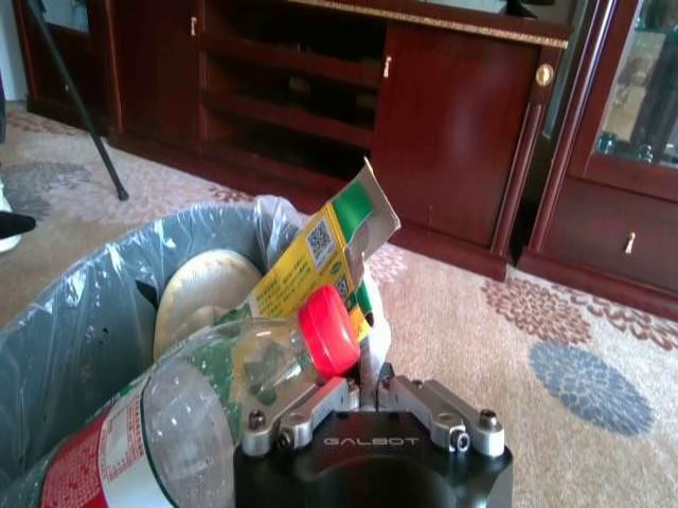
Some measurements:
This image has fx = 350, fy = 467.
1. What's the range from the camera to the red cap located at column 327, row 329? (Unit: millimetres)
159 millimeters.
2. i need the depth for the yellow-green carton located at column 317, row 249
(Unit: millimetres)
222 millimeters.
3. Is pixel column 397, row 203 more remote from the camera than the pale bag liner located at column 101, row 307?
Yes.
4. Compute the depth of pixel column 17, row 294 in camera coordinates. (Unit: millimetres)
719 millimeters.
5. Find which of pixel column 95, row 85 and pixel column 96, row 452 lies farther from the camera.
Pixel column 95, row 85.
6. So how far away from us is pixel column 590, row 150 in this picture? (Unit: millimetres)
1086 millimeters.
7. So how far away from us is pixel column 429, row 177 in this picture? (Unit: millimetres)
1160 millimeters.
